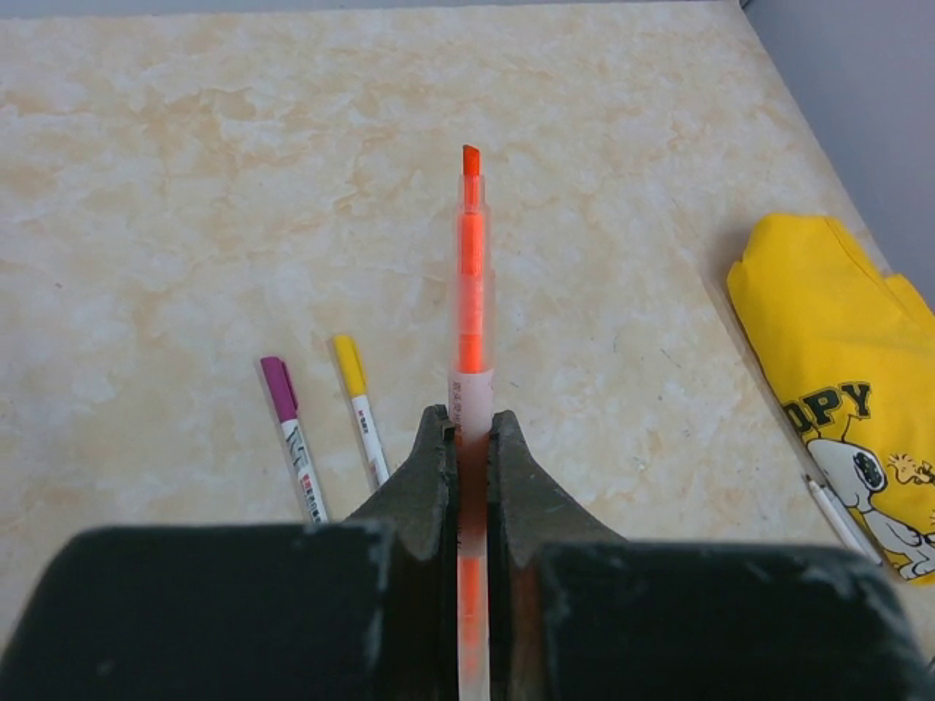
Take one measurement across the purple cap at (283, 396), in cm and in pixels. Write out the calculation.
Real size ≈ 4.1 cm
Endpoints: (271, 357), (290, 419)
Apparent size = √((290 − 271)² + (419 − 357)²) = 65 px
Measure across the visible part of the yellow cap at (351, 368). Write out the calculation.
Real size ≈ 4.1 cm
Endpoints: (341, 335), (360, 395)
Apparent size = √((360 − 341)² + (395 − 335)²) = 63 px
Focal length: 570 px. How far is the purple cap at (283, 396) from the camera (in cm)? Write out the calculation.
Distance = focal length × real size / apparent size = 570 × 4.1 / 65 = 36.0 cm
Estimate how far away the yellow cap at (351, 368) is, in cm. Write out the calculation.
Distance = focal length × real size / apparent size = 570 × 4.1 / 63 = 37.1 cm
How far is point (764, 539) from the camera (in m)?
0.464
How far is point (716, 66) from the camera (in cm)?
64.7
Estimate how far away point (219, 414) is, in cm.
34.0
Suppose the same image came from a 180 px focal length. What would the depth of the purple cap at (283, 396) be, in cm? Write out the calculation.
Distance = focal length × real size / apparent size = 180 × 4.1 / 65 = 11.4 cm
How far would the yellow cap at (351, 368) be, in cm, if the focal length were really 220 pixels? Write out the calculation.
Distance = focal length × real size / apparent size = 220 × 4.1 / 63 = 14.3 cm
